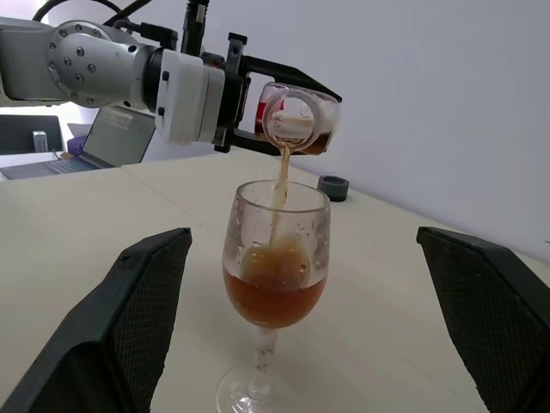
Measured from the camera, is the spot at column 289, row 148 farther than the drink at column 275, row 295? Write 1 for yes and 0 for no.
1
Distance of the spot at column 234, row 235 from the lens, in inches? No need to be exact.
Looks like 8 inches.
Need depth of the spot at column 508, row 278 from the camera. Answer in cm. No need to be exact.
That's 7 centimeters.
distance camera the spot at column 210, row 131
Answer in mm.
Somewhere near 201 millimeters.
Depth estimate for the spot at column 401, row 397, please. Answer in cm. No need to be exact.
Looks like 28 centimeters.
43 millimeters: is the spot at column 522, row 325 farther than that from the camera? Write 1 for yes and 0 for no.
1
